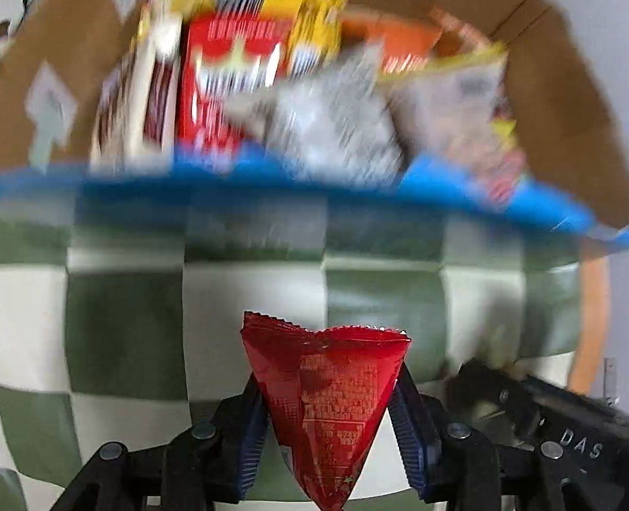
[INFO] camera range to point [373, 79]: 0.131 meters.
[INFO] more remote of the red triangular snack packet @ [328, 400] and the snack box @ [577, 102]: The snack box.
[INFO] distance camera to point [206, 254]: 0.159 meters.
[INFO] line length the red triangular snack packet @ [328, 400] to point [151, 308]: 0.113 meters.
